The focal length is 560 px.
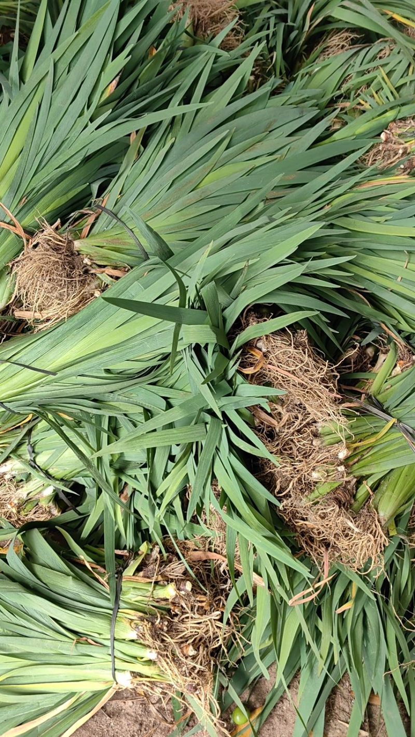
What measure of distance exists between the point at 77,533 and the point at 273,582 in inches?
15.0

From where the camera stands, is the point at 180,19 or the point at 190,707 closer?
the point at 190,707

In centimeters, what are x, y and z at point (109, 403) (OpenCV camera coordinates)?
(-15, 6, 87)

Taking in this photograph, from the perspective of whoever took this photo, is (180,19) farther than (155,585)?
Yes

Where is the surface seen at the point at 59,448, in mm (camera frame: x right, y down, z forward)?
(-250, 136, 944)

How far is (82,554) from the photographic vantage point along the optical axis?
0.96m

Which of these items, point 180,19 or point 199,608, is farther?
point 180,19

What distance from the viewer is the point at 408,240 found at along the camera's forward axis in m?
0.87

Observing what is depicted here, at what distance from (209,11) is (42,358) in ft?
2.66

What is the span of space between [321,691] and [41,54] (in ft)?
3.92

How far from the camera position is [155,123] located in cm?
97

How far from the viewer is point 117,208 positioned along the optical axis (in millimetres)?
927

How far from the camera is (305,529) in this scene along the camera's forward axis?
0.88 metres

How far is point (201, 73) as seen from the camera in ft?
3.28

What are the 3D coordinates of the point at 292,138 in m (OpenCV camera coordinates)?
(0.14, -0.39, 0.94)

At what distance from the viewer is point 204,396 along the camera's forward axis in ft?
2.48

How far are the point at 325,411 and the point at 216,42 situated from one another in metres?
0.71

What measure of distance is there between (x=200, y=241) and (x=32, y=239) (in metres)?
0.29

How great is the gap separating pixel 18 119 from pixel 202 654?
92cm

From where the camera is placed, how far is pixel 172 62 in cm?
99

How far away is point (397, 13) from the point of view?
3.66ft
